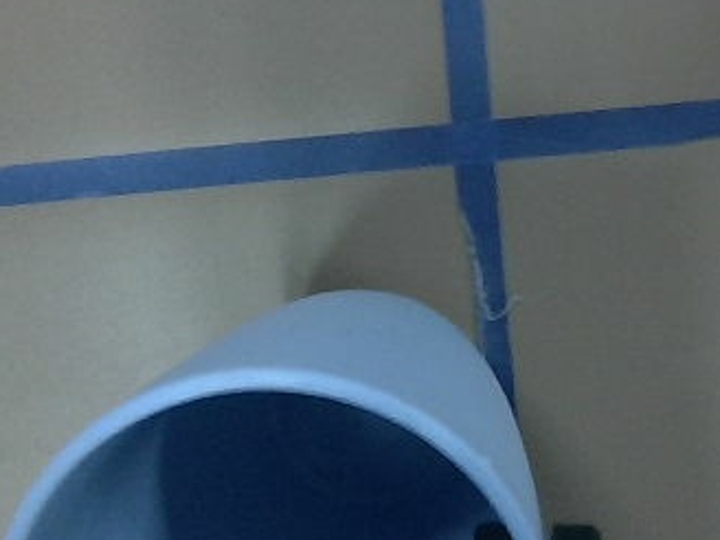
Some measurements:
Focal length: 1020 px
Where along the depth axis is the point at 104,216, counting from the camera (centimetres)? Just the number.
26.2
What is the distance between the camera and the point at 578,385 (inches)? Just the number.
9.9
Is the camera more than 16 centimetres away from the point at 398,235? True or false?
True
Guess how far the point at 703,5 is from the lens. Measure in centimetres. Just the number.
23.1
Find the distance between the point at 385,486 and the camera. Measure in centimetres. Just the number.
25.0
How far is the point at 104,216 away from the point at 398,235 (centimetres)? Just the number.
7.4
